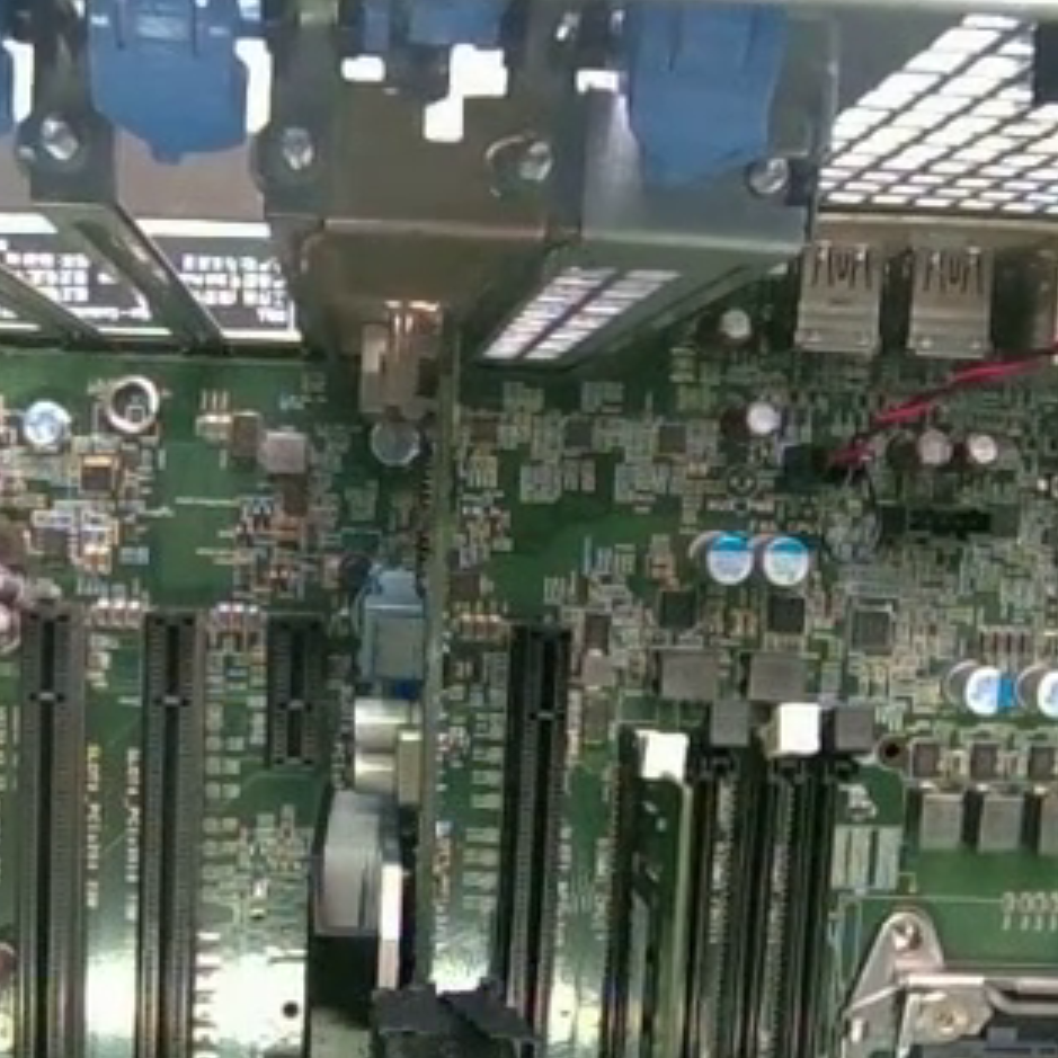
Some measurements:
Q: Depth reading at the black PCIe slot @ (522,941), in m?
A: 0.229
